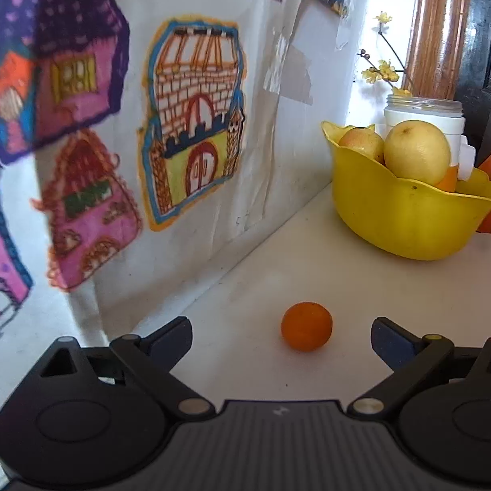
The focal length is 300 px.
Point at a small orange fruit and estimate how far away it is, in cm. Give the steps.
Pixel: (306, 326)
Edges: (280, 327), (333, 327)
Size in pixels = 333 - 280 = 53 px
Physical size ~ 3.4 cm
Distance from the camera = focal length * physical size / size in pixels = 300 * 3.4 / 53 = 19.2 cm
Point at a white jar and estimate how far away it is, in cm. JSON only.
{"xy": [425, 115], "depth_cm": 21.8}
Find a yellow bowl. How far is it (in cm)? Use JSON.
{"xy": [407, 215], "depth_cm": 23.6}
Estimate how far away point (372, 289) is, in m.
0.244
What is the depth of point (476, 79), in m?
0.428
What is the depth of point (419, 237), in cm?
24.8
